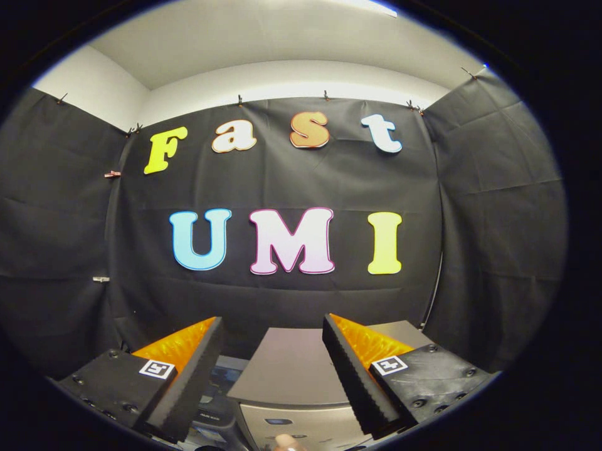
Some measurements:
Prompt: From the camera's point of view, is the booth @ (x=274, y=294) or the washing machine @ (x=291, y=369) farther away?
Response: The booth

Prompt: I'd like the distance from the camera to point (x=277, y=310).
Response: 80.4 cm

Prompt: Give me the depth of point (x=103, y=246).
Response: 78.5 cm

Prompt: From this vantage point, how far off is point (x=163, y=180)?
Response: 92.5 cm

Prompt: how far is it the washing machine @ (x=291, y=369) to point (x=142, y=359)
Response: 32.6 cm

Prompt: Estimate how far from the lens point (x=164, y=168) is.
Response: 94.0 cm

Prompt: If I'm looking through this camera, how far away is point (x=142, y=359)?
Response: 5.1 cm

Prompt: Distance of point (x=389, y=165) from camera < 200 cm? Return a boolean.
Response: True

